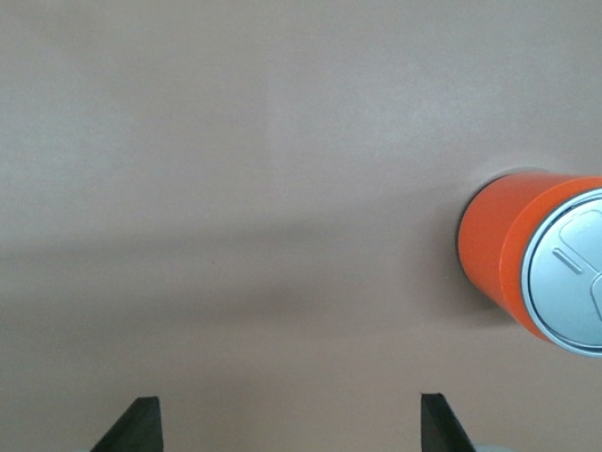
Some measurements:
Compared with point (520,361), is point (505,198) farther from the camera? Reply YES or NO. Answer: NO
